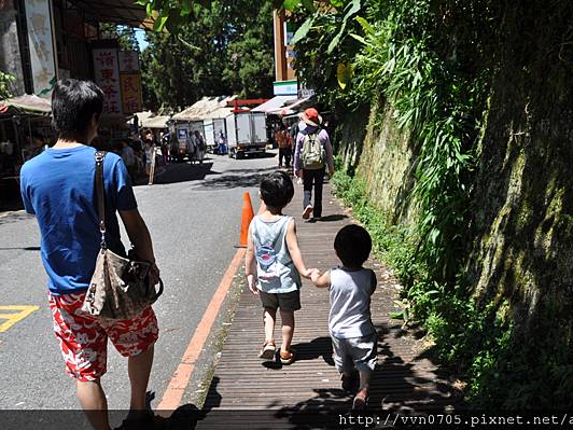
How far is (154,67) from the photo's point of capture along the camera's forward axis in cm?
5302

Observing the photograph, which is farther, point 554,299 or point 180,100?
point 180,100

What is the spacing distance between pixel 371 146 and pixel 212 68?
1846 inches

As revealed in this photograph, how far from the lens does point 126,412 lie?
150 inches

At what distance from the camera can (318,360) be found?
4305 millimetres

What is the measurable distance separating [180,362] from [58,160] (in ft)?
7.79

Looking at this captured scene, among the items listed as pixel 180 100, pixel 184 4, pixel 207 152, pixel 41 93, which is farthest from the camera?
pixel 180 100

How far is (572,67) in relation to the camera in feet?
10.5

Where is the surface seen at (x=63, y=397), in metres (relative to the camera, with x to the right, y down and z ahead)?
(-1.67, 1.36, 4.09)

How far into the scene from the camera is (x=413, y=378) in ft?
12.7

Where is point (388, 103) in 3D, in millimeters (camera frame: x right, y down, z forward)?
(1711, -1863, 9080)

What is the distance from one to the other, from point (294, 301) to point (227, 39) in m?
59.0

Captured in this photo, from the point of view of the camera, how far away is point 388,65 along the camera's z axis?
5.55 meters

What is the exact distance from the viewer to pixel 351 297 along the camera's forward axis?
11.4 ft

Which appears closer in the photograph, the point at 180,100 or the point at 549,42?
the point at 549,42

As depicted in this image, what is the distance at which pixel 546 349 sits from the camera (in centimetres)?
301

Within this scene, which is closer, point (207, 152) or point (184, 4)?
point (184, 4)

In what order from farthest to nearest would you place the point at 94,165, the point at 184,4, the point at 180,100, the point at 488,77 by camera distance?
the point at 180,100
the point at 488,77
the point at 184,4
the point at 94,165

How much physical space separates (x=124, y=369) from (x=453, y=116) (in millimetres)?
3619

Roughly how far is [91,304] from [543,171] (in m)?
2.84

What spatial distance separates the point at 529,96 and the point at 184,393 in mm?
3294

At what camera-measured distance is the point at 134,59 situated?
24942 mm

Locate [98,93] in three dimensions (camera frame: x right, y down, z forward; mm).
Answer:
(-1019, -660, 2962)
